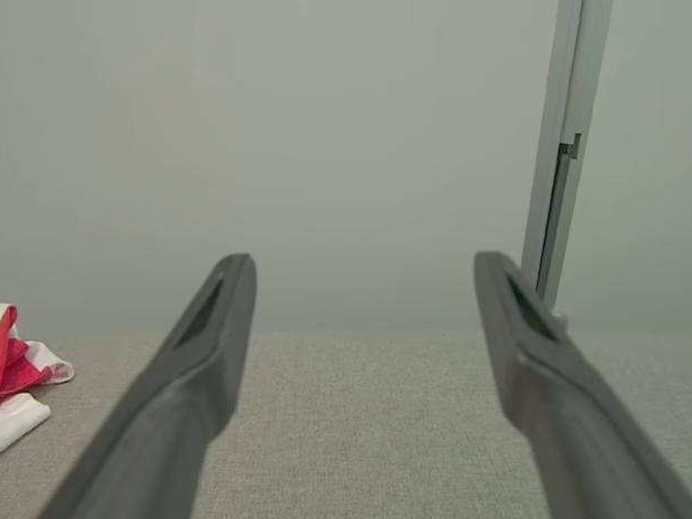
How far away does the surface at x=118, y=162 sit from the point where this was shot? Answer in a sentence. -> From the lens, the surface at x=118, y=162 is about 68.6 cm away.
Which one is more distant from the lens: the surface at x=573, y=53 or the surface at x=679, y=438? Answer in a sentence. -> Out of the surface at x=573, y=53 and the surface at x=679, y=438, the one further from the camera is the surface at x=573, y=53.
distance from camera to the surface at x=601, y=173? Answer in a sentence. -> The camera sees the surface at x=601, y=173 at a depth of 72.6 cm.
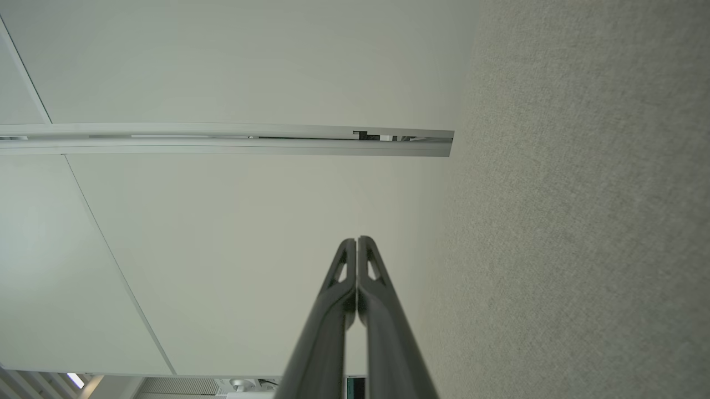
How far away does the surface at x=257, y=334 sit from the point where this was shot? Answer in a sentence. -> From the lens, the surface at x=257, y=334 is about 97.7 cm away.
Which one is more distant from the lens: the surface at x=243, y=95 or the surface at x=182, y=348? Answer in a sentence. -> Out of the surface at x=243, y=95 and the surface at x=182, y=348, the one further from the camera is the surface at x=182, y=348.
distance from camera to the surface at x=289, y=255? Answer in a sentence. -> The camera sees the surface at x=289, y=255 at a depth of 83.0 cm.
